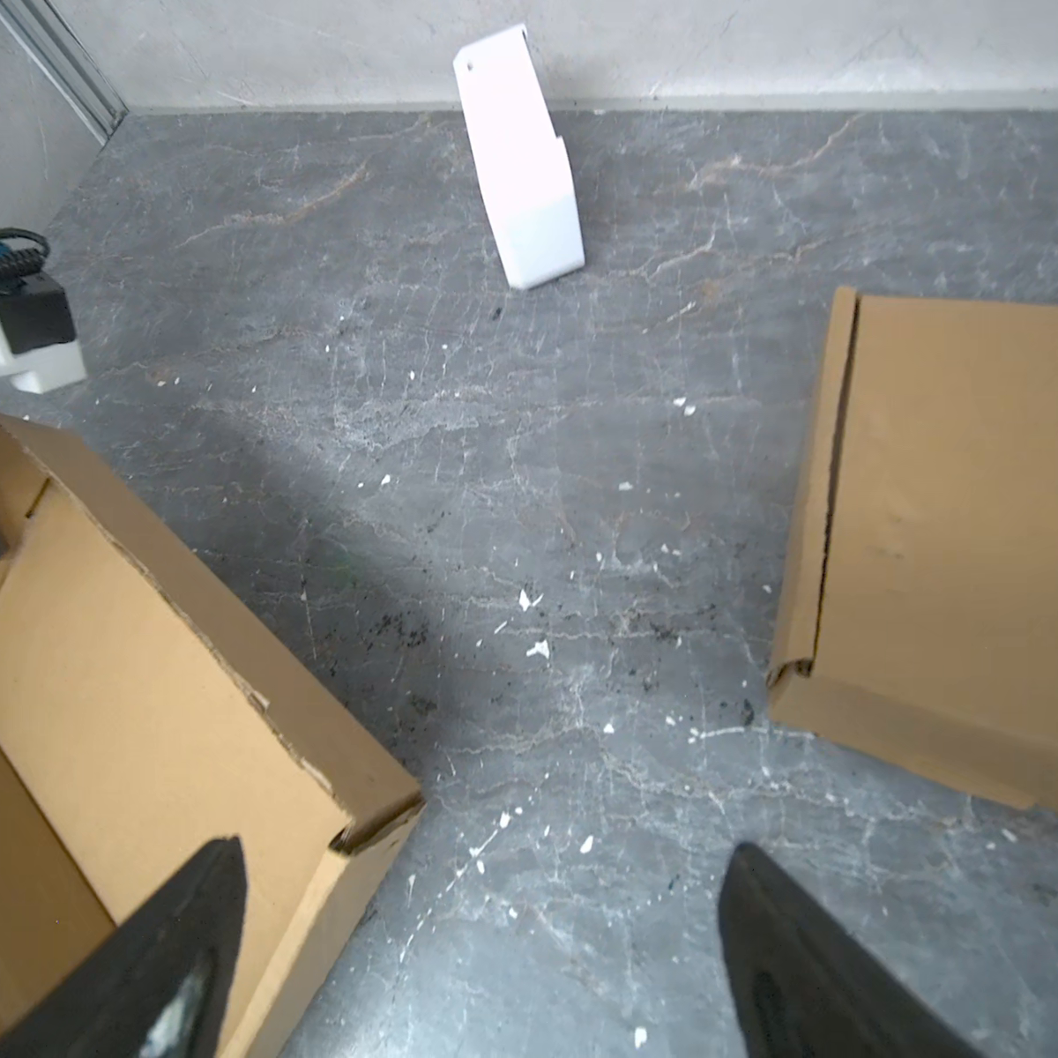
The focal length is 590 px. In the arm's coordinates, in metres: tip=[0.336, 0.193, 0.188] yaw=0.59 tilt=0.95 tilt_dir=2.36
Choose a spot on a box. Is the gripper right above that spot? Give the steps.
Box: pixel (132, 686)
Spot straight below the gripper: (588, 852)
Error right in the image ≈ -0.216 m
Error up in the image ≈ 0.071 m
Image right, in the arm's axes = (cos(yaw), sin(yaw)) = (cos(0.59), sin(0.59)) = (0.831, 0.556)
Image up, in the arm's axes = (-sin(yaw), cos(yaw)) = (-0.556, 0.831)
Move = error right * image right + error up * image up = -0.216 * (0.831, 0.556) + 0.071 * (-0.556, 0.831) = (-0.219, -0.061) m
Target = tip + move = (0.336, 0.193) + (-0.219, -0.061) = (0.117, 0.132) m
Distance to move = sqrt((-0.219)^2 + (-0.061)^2) = 0.227 m
Lined up (within 0.02 m)? 0.227 >= 0.02, so no
